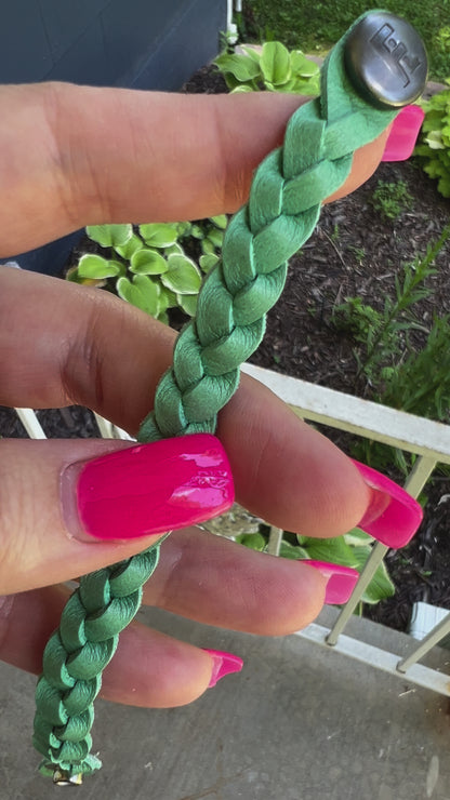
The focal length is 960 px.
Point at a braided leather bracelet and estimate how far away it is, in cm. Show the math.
Position in the image: (228, 341)
Endpoints: (44, 773), (380, 11)
Apparent size = √((380 − 44)² + (773 − 11)²) = 833 px
Actual size ≈ 15.5 cm
Depth = focal length × actual size / apparent size = 960 × 15.5 / 833 = 17.9 cm
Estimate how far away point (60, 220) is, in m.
0.230
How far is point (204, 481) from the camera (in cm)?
17.4
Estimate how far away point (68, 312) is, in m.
0.240
